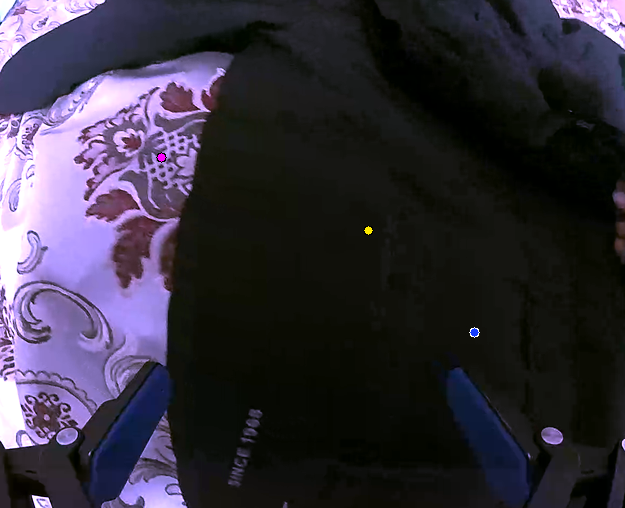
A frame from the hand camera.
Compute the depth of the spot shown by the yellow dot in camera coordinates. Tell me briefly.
Roughly 180 mm.
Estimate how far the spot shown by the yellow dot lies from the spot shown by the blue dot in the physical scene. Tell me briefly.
About 93 mm, straight-line.
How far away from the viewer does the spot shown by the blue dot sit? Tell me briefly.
Its depth is about 184 mm.
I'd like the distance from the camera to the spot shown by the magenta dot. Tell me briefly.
It's 171 mm away.
